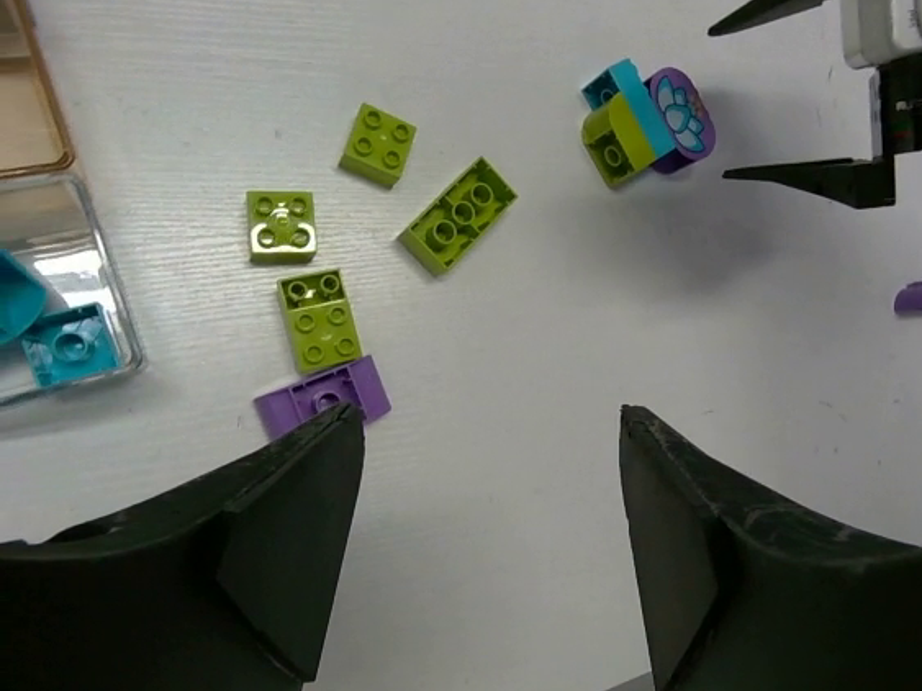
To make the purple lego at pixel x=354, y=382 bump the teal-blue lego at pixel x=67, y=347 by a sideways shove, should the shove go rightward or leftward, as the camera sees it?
leftward
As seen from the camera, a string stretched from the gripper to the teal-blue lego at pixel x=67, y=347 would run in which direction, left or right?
left
